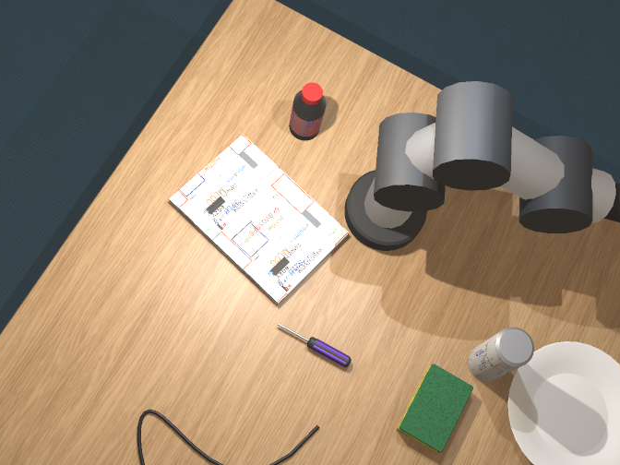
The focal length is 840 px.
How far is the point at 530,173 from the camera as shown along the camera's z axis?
1.01m

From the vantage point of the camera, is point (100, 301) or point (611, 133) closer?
point (100, 301)

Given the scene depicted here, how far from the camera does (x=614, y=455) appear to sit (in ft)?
3.86

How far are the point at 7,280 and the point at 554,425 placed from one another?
1.31m

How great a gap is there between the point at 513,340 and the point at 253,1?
27.08 inches

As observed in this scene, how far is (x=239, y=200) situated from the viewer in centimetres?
123.9

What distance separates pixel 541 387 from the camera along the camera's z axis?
3.964ft

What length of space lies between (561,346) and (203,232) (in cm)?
54.9

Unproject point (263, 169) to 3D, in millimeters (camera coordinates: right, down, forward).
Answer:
(-70, -95, 1259)

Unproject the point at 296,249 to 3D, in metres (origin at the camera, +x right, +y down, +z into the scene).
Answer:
(-0.019, 0.025, 1.225)

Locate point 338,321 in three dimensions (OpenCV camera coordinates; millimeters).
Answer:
(41, 129, 1211)

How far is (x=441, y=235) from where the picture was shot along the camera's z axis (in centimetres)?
127.1

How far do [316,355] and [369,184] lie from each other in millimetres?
266

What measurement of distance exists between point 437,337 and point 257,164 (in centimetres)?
37.0

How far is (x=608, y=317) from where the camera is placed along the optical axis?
1.26 meters

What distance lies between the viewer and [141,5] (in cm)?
222.8

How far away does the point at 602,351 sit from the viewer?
3.982ft

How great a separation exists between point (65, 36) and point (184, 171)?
109.5 centimetres

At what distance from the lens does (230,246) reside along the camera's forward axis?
1.22 metres

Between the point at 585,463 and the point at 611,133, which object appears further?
the point at 611,133
